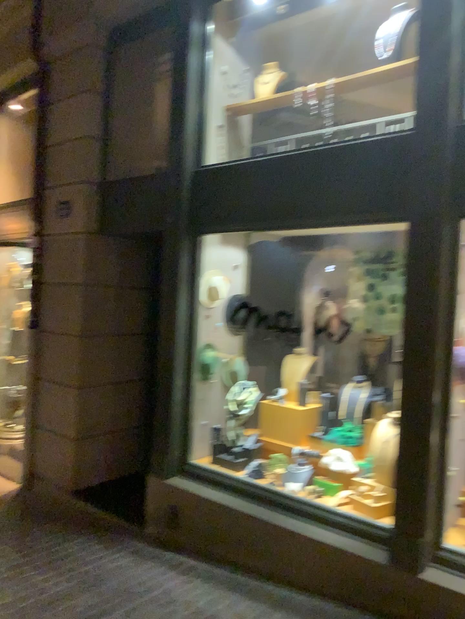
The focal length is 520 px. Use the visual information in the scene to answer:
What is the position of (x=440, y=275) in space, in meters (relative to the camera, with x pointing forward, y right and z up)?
(2.75, 1.11, 0.14)

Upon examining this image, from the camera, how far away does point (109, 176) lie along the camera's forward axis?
4.71 m

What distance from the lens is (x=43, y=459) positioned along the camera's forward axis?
193 inches

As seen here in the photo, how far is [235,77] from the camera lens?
4395mm

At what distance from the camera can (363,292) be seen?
15.0 feet

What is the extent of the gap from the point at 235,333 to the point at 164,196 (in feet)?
4.30

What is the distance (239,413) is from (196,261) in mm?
1259

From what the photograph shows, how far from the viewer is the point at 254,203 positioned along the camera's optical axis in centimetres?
365

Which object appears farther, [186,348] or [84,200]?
[84,200]

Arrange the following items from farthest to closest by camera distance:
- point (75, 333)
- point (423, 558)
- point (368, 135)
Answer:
point (75, 333)
point (368, 135)
point (423, 558)

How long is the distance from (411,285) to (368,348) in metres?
1.75

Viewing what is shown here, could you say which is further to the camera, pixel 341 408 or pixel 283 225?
pixel 341 408

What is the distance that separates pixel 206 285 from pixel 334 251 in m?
1.34

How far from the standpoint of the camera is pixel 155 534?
3.88 meters

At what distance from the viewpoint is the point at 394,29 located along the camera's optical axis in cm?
336

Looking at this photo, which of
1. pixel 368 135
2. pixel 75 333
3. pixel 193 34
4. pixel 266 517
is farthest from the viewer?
pixel 75 333

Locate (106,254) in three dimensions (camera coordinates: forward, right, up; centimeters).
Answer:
(478, -116, 45)

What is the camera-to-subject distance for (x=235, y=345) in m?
4.50

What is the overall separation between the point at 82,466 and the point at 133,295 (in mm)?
1666

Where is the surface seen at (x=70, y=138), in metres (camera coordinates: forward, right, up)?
(4.77, -1.49, 1.53)

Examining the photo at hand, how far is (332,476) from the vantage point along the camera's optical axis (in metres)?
3.64

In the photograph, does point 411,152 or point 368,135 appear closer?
point 411,152

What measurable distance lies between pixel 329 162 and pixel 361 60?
2.99 ft
